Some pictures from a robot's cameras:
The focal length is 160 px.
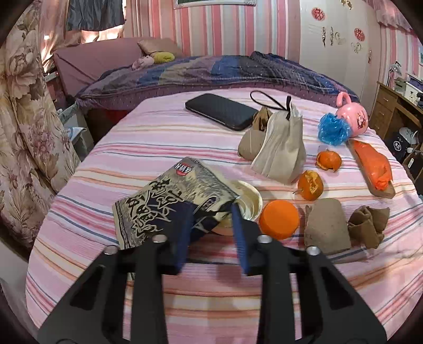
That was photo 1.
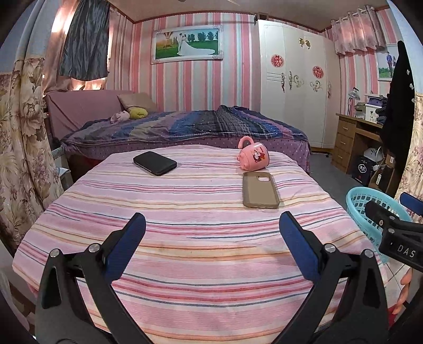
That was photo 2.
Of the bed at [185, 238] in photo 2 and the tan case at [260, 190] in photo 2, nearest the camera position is the bed.
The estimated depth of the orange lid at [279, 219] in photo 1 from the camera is 0.138 meters.
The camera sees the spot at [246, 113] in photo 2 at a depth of 2.159 meters.
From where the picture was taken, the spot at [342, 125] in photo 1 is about 0.219 meters away.
